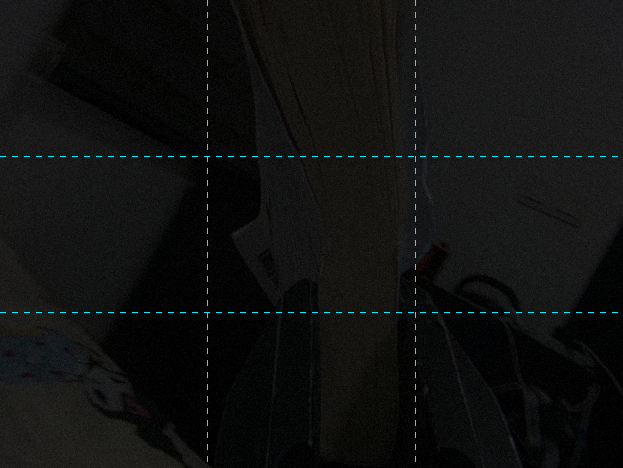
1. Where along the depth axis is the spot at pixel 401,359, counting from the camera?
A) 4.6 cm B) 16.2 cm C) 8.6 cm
C
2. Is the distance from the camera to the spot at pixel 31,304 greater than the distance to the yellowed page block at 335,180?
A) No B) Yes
B
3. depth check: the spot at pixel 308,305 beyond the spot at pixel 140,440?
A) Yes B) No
B
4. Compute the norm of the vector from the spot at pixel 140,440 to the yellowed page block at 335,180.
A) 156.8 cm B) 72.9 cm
B
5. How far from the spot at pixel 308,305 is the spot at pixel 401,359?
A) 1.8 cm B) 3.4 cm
A
